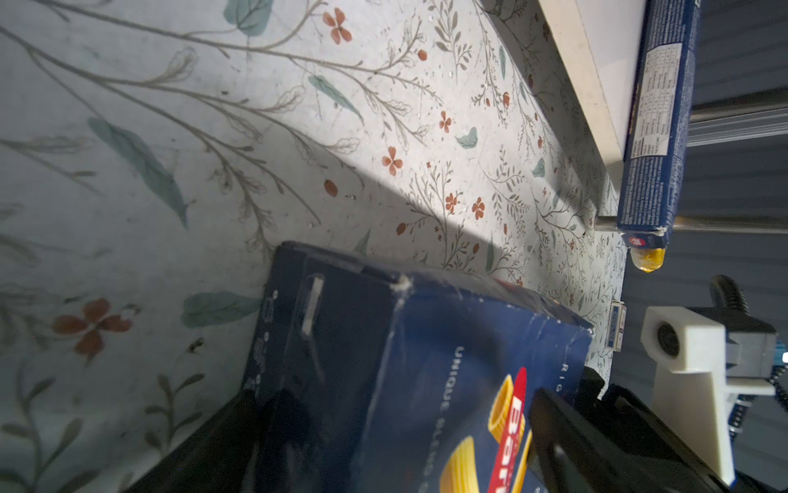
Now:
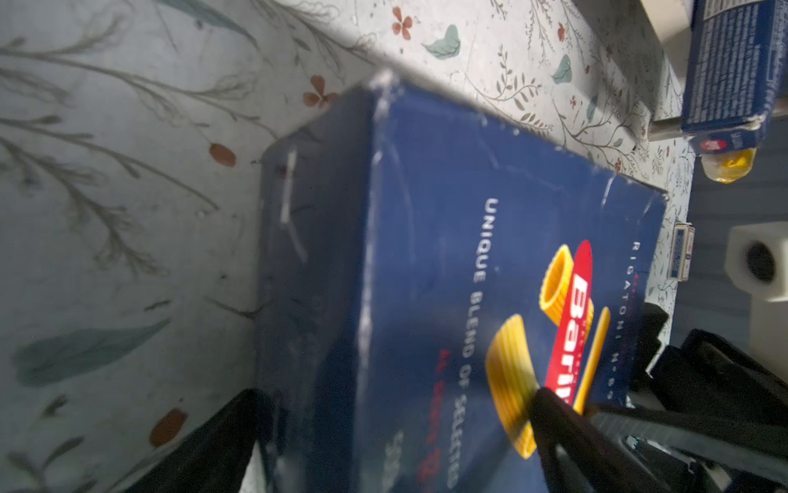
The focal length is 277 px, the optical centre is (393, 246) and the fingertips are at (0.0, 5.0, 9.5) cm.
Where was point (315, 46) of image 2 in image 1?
[394, 128]
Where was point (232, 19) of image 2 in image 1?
[353, 105]
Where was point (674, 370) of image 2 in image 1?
[598, 416]
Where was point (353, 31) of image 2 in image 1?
[417, 122]
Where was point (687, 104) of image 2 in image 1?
[620, 211]
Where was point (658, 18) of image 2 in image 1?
[602, 150]
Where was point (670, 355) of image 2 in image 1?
[597, 406]
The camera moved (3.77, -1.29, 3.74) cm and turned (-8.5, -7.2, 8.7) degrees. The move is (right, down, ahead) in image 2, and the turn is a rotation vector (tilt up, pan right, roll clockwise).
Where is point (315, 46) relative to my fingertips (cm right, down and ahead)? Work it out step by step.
Same point in image 1: (394, 128)
Lens distortion: small
With the camera's turn undone = (394, 128) rotated by (8.5, 7.2, -8.7) degrees = (408, 74)
Parallax in x = 408 - 315 = 93 px
Pixels from centre = 408 - 393 = 15 px
Depth = (focal length * move right - pixels from centre * move ahead) / parallax = (277 * 3.77 - 15 * 3.74) / 93 = (1044.29 - 56.1) / 93 = 988.19 / 93 = 10.6 cm
Right of the camera ~ -3.0 cm
Down from the camera ~ -7.2 cm
From the fingertips = (right, down, depth) - fingertips = (-3.0, -7.2, 10.6) - (0.0, 5.0, 9.5) = (-3.0, -12.2, 1.1) cm
Between the fingers? no
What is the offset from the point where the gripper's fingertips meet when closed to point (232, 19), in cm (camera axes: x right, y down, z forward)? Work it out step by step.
Same point in image 1: (353, 105)
Lens distortion: small
With the camera's turn undone = (353, 105) rotated by (8.5, 7.2, -8.7) degrees = (360, 57)
Parallax in x = 360 - 232 = 128 px
Pixels from centre = 360 - 393 = -33 px
Depth = (focal length * move right - pixels from centre * move ahead) / parallax = (277 * 3.77 - (-33) * 3.74) / 128 = (1044.29 - (-123.42)) / 128 = 1167.71 / 128 = 9.1 cm
Right of the camera ~ -5.3 cm
Down from the camera ~ -7.0 cm
From the fingertips = (right, down, depth) - fingertips = (-5.3, -7.0, 9.1) - (0.0, 5.0, 9.5) = (-5.3, -12.0, -0.4) cm
Between the fingers? no
